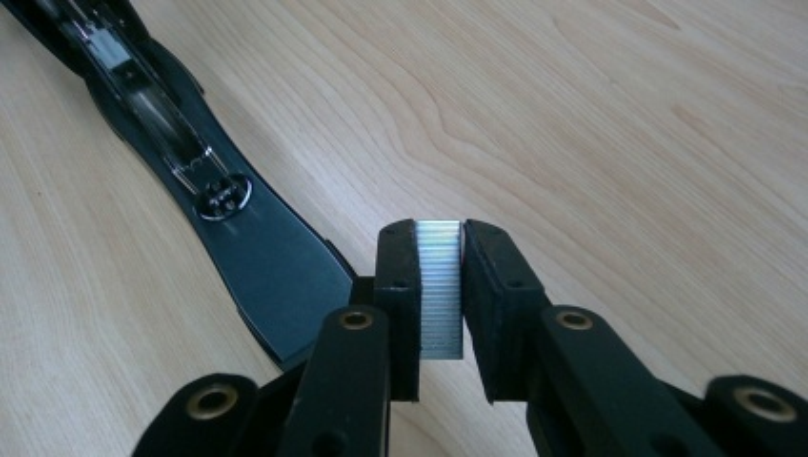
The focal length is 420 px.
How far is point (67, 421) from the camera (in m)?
0.176
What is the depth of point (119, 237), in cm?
21.1
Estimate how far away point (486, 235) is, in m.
0.096
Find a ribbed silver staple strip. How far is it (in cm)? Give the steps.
Pixel: (435, 233)
Opposite edges: (438, 221), (440, 358)
Apparent size = √((440 - 438)² + (358 - 221)²) = 137 px
Actual size ≈ 3.3 cm
Depth = focal length × actual size / apparent size = 420 × 3.3 / 137 = 10.1 cm
